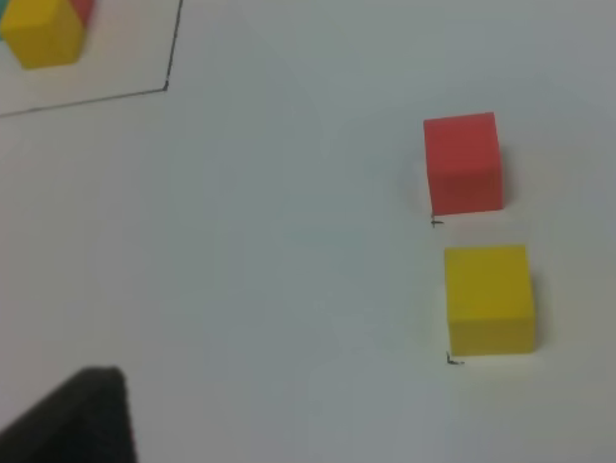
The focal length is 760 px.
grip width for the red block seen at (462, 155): 0.039 metres
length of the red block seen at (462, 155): 0.055 metres
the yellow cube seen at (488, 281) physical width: 0.039 metres
